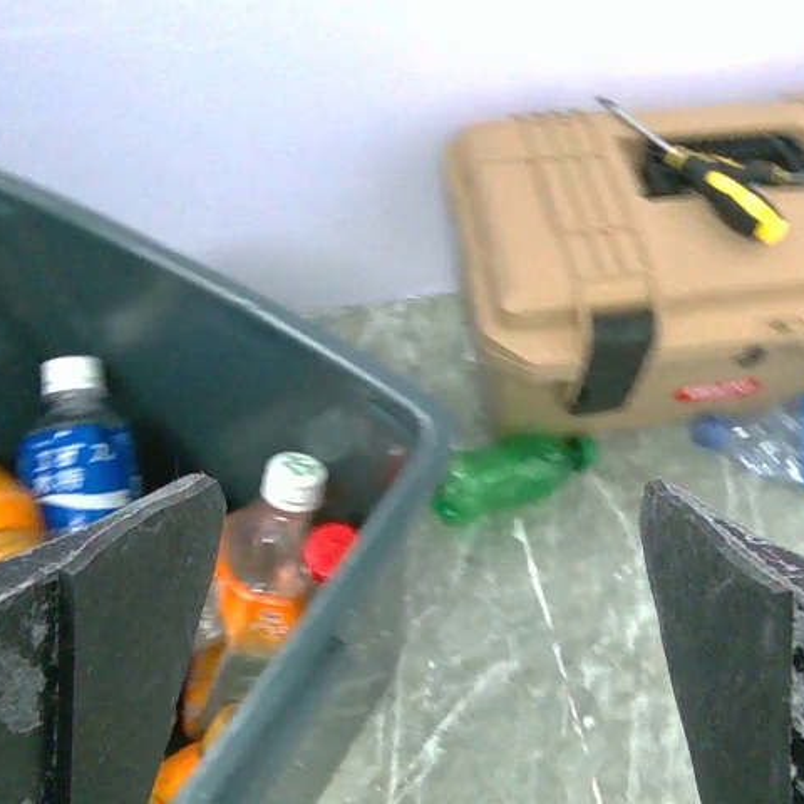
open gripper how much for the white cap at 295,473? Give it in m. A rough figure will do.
0.03 m

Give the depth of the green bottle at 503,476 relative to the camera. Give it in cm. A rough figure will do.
61 cm

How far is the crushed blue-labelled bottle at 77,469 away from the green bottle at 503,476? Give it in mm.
325 mm

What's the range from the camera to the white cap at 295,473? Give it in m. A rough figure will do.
0.38 m

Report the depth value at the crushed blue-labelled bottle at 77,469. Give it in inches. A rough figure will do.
16 in

